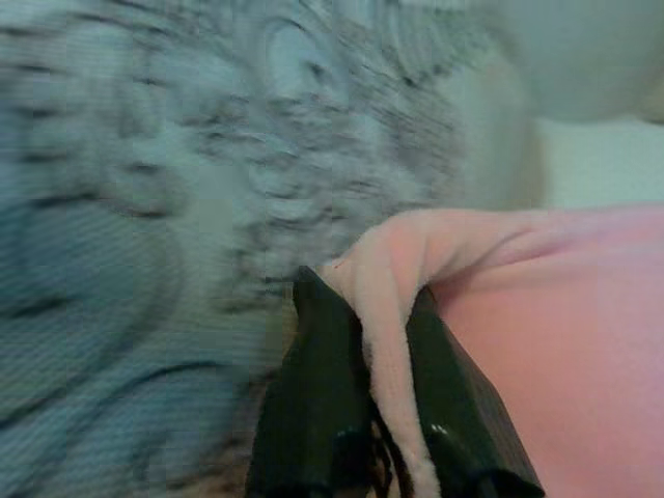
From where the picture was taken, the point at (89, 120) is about 0.073 meters away.
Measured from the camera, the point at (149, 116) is 0.082 meters away.
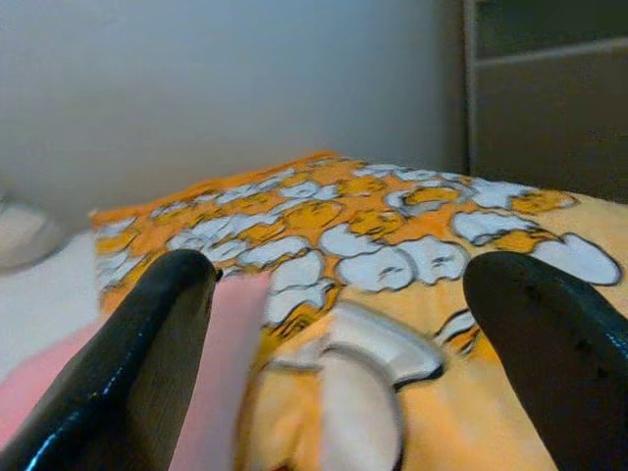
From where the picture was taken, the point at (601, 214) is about 0.604 meters away.
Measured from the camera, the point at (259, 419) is 0.334 meters away.
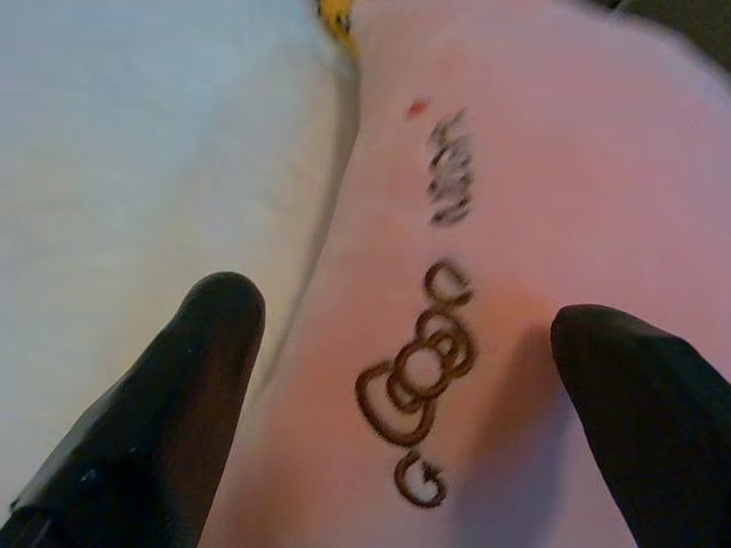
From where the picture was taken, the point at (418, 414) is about 0.105 meters away.
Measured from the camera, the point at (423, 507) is 0.098 meters away.
